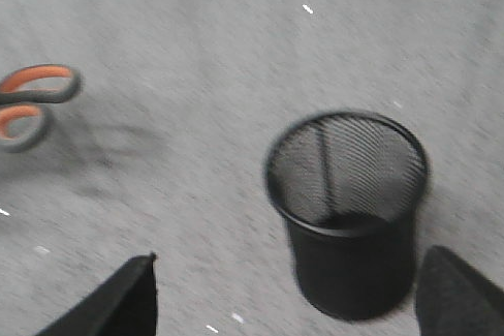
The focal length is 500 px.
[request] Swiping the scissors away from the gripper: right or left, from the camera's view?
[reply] left
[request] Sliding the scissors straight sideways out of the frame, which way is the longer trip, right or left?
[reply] right
